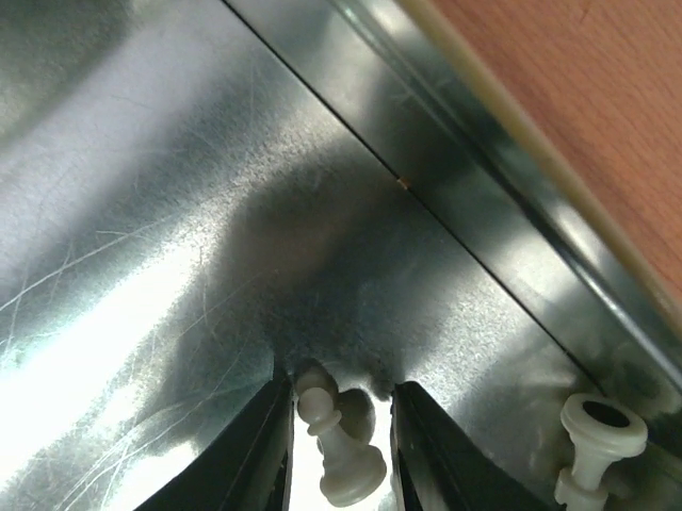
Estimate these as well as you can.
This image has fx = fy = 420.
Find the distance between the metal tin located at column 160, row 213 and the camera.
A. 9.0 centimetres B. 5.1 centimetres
A
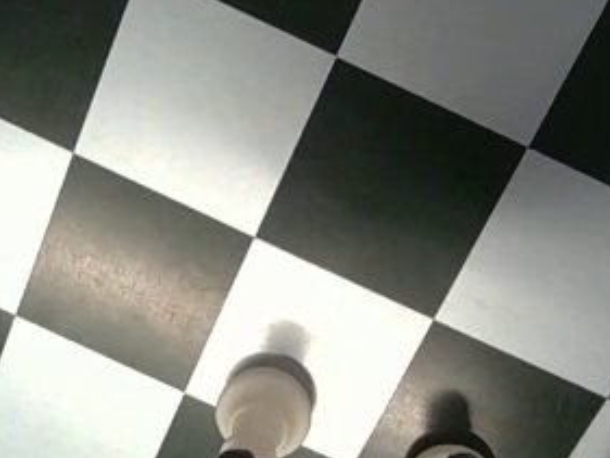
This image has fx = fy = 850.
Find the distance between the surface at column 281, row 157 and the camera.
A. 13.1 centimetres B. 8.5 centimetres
A
